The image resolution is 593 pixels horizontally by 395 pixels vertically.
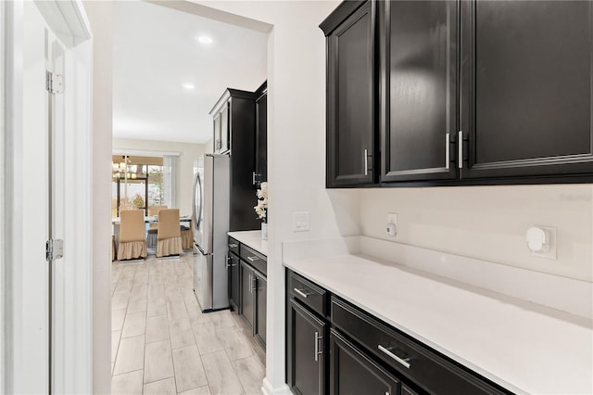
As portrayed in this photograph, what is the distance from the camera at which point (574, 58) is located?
796 millimetres

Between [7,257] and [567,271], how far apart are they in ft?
5.41

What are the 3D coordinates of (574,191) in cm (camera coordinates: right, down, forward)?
(97, -2, 103)

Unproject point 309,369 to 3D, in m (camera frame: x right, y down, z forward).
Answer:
(0.07, 0.92, 1.57)

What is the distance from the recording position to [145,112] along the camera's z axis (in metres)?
5.04

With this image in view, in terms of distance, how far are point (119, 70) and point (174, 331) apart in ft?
9.40

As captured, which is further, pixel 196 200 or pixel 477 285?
pixel 196 200

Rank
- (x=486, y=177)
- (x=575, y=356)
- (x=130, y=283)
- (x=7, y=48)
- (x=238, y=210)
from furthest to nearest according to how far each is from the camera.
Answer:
(x=130, y=283), (x=238, y=210), (x=486, y=177), (x=575, y=356), (x=7, y=48)

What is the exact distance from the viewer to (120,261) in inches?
217

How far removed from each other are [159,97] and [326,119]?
11.0 ft

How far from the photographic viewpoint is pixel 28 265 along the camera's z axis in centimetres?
116

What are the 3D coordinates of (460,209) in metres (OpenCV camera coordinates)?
(0.79, 0.06, 1.42)

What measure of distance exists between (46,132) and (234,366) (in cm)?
196

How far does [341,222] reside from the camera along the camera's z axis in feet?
6.61

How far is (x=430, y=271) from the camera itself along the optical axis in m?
1.56

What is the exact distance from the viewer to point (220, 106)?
3.85 m

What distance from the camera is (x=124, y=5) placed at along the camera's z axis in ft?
6.89

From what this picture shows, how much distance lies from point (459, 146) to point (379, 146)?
440 millimetres

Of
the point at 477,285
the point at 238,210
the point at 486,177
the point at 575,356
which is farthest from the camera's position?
the point at 238,210

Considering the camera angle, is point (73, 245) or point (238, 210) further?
point (238, 210)

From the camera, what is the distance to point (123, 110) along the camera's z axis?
493cm

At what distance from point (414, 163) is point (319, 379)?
114 cm

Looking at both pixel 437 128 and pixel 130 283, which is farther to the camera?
pixel 130 283
